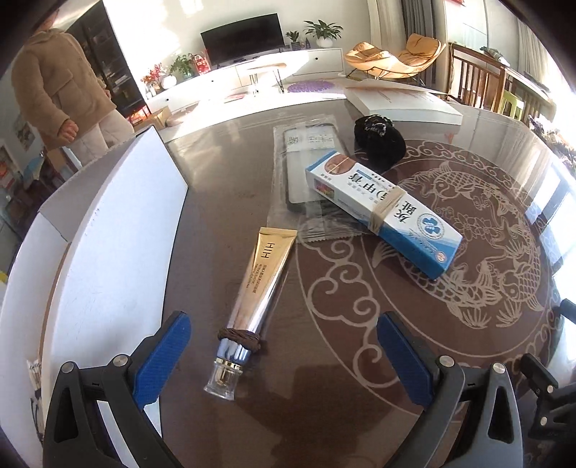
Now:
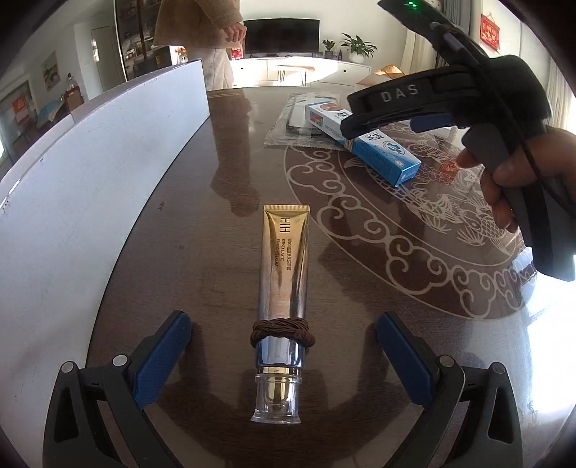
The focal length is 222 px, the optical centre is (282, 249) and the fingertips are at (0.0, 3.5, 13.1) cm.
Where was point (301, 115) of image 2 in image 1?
[301, 178]
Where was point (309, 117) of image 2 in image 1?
[314, 184]
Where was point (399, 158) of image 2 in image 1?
[440, 246]
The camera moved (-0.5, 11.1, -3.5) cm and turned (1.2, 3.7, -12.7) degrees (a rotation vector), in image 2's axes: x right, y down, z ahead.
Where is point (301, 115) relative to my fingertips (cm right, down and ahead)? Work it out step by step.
Same point in image 1: (301, 178)
Lens distortion: too large to triangulate
Depth by eye ≈ 25.8 cm
Right of the camera ≈ 2.6 cm
Down from the camera ≈ -17.9 cm
From the fingertips = (right, down, depth) − fingertips = (2.6, -17.9, 25.8) − (0.0, 3.5, 13.1) = (2.6, -21.4, 12.7) cm
If I closed now, would that point be between the fingertips? no
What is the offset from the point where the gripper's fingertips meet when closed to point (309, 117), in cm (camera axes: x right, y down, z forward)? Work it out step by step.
Same point in image 1: (314, 184)
Lens distortion: too large to triangulate
Depth by eye ≈ 23.1 cm
Right of the camera ≈ 3.3 cm
Down from the camera ≈ -15.8 cm
From the fingertips = (right, down, depth) − fingertips = (3.3, -15.8, 23.1) − (0.0, 3.5, 13.1) = (3.3, -19.3, 10.0) cm
If I closed now, would that point be between the fingertips? no
